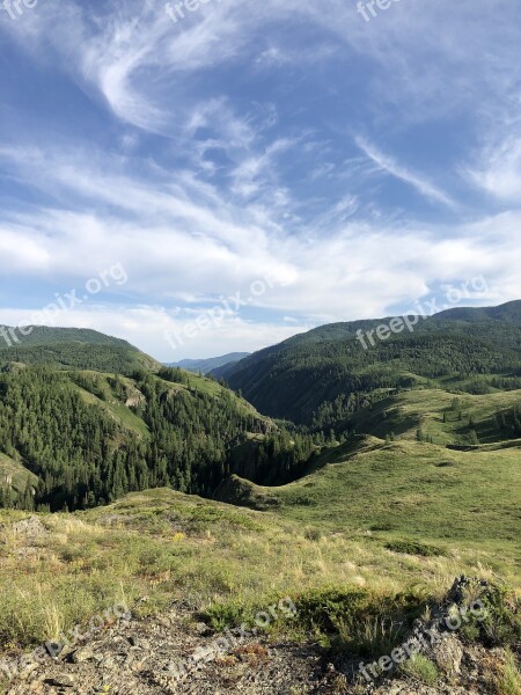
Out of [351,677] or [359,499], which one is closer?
[351,677]

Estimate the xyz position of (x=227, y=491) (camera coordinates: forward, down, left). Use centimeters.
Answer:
(7588, 2715, 621)

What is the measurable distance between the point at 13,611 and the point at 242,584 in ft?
22.0

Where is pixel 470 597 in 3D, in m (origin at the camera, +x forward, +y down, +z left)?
(8.75, 5.42, -4.56)

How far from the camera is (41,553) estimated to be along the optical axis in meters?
16.8

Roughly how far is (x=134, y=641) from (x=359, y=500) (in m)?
46.0

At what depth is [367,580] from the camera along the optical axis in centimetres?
1612

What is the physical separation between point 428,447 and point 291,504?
27940 mm

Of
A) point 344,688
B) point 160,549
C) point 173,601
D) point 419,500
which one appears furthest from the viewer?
point 419,500

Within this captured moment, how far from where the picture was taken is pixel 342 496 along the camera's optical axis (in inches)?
2127

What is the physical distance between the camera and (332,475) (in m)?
63.4

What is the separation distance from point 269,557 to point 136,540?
6.50 m

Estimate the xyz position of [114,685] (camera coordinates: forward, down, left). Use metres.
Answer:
(7.30, 6.12, 2.66)

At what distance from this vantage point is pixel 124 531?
22.6 metres

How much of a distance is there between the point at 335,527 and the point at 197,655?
3503cm

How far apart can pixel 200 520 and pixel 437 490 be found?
1379 inches

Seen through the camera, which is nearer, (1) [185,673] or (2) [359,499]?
(1) [185,673]

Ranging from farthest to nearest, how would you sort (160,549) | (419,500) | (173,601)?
(419,500)
(160,549)
(173,601)

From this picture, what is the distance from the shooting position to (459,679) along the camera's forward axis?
277 inches

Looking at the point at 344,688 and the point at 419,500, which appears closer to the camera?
the point at 344,688

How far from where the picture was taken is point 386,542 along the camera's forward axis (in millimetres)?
30250

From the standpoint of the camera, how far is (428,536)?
37781 millimetres

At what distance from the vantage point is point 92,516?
102ft
